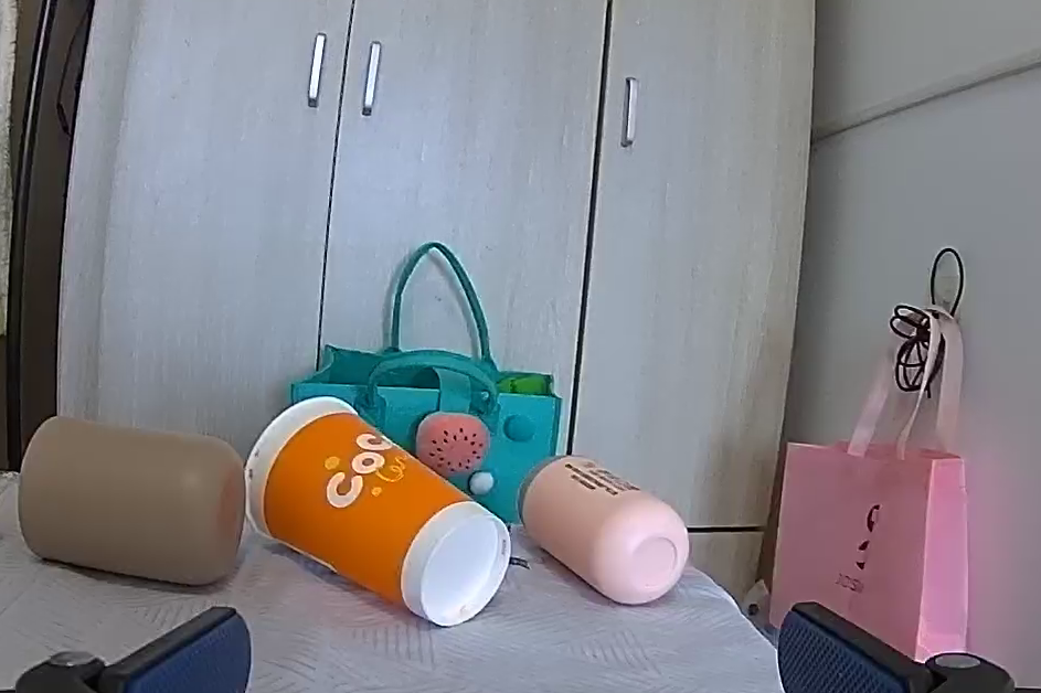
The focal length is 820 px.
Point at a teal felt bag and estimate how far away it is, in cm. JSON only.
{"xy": [429, 385], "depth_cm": 94.0}
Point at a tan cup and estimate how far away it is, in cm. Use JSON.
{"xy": [130, 499], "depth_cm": 36.7}
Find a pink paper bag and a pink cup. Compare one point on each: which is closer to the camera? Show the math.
Pink paper bag: at (878, 541), depth: about 88.5 cm
Pink cup: at (605, 529), depth: about 43.1 cm
Comparison: 43.1 < 88.5
Closer: pink cup
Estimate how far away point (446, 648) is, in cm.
36.5
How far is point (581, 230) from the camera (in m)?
1.119
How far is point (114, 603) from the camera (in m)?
0.352
